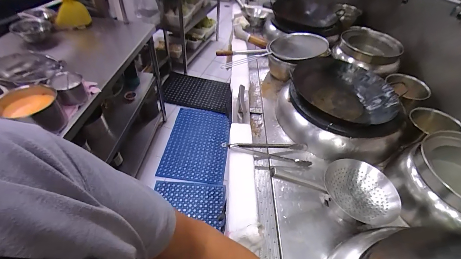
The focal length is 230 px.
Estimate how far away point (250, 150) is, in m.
0.865
